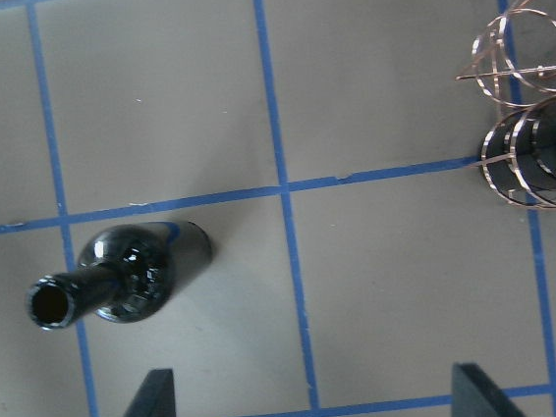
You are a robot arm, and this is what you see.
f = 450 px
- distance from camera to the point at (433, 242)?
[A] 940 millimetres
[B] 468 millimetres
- [B] 468 millimetres
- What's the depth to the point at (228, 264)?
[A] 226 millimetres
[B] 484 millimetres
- [B] 484 millimetres
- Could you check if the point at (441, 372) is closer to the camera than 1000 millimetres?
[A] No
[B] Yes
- [B] Yes
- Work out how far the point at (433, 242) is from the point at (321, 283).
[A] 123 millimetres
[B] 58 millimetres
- [A] 123 millimetres
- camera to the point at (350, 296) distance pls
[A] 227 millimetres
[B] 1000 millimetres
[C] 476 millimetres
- [C] 476 millimetres
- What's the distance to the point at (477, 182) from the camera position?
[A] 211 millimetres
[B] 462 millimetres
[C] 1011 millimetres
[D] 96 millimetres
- [B] 462 millimetres
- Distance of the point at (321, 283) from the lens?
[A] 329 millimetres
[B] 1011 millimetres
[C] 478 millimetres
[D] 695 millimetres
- [C] 478 millimetres
